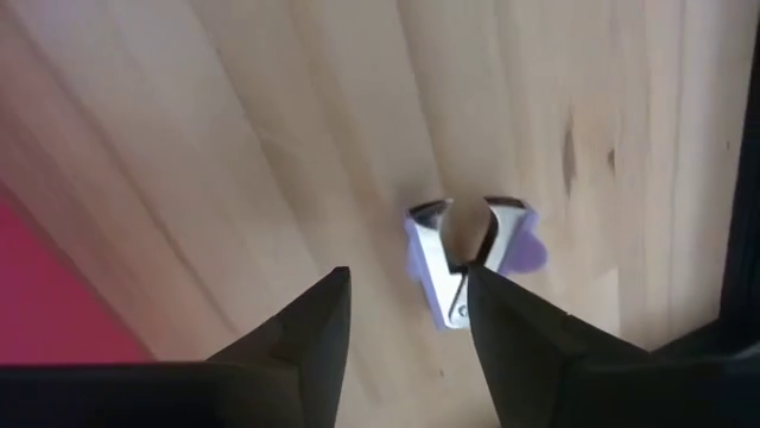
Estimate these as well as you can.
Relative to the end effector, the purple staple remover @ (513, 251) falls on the right.
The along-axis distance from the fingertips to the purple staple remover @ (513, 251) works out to 2 centimeters.
